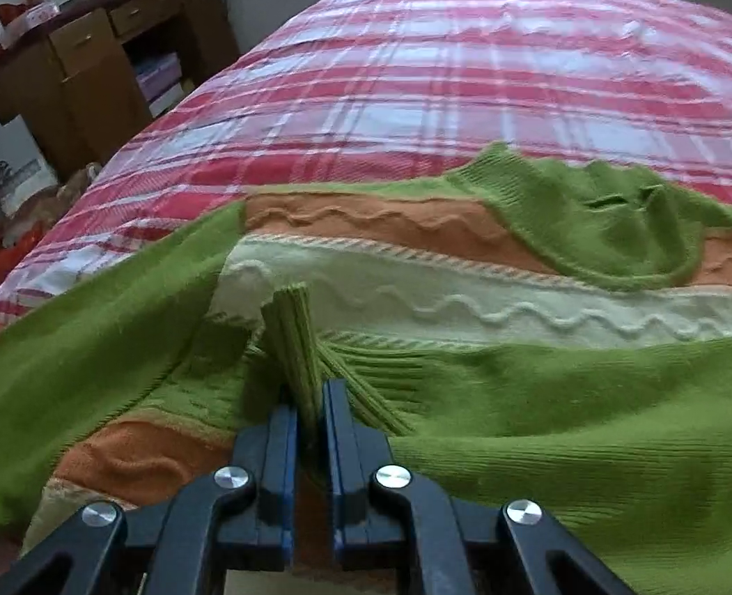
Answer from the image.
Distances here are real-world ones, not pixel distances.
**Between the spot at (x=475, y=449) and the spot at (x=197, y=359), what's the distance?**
103mm

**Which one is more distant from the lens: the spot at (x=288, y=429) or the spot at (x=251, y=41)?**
The spot at (x=251, y=41)

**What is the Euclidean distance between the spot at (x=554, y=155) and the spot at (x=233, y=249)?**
194mm

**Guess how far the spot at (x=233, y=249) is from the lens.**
171mm

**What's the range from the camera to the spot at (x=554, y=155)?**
233mm

